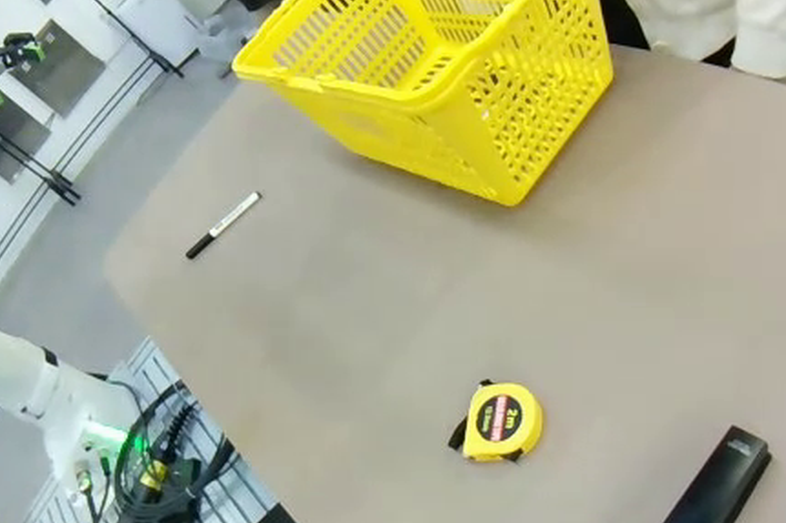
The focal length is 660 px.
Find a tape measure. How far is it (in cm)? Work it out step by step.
Location: (504, 425)
Edge pixels: (483, 460), (521, 387)
Apparent size = √((521 - 483)² + (460 - 387)²) = 82 px
True size ≈ 6.3 cm
Depth = focal length · true size / apparent size = 660 · 6.3 / 82 = 50.7 cm
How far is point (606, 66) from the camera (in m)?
0.593
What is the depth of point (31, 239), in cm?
407.0
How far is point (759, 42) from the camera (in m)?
0.567
